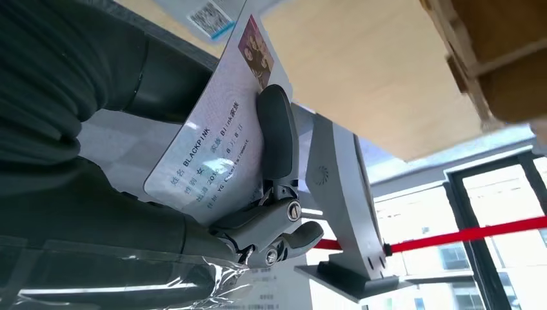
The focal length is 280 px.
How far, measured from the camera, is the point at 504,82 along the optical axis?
0.123 m

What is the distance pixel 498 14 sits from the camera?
0.360ft

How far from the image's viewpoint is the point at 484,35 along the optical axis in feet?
0.363

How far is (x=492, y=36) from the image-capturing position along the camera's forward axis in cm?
10.9

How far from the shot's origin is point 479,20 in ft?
0.372

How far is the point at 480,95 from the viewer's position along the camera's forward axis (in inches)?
4.83

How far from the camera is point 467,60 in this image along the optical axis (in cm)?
10.9

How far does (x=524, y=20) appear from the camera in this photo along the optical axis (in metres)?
0.104

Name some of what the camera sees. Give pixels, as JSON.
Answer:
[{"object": "ID card", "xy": [217, 145]}]
